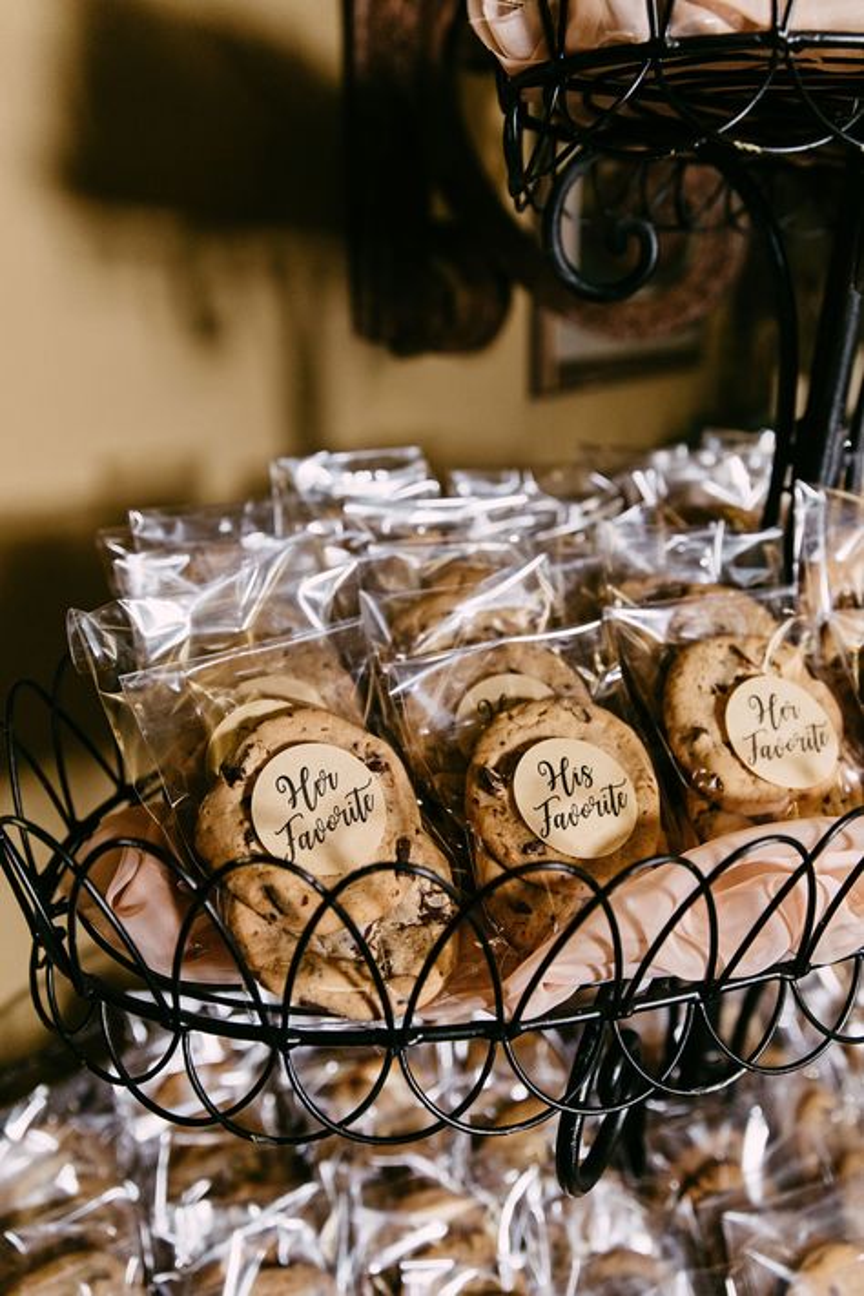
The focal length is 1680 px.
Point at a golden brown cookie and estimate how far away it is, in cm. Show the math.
Pixel: (245, 839)
Opposite edges: (195, 844), (414, 799)
Span in the image = √((414 − 195)² + (844 − 799)²) = 224 px
Actual span ≈ 7.5 cm
Distance = focal length × actual span ÷ span in the image = 1680 × 7.5 ÷ 224 = 56.2 cm
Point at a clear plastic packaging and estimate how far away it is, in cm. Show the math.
Pixel: (299, 822)
Opposite edges: (212, 658), (401, 1005)
Span in the image = √((401 − 212)² + (1005 − 658)²) = 395 px
Actual span ≈ 13.2 cm
Distance = focal length × actual span ÷ span in the image = 1680 × 13.2 ÷ 395 = 56.1 cm
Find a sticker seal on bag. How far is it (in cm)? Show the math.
Pixel: (319, 810)
Opposite edges: (261, 771), (378, 850)
Span in the image = √((378 − 261)² + (850 − 771)²) = 141 px
Actual span ≈ 4.7 cm
Distance = focal length × actual span ÷ span in the image = 1680 × 4.7 ÷ 141 = 56.0 cm
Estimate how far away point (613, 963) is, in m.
0.546
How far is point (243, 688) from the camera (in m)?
0.617
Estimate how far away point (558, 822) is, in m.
0.574
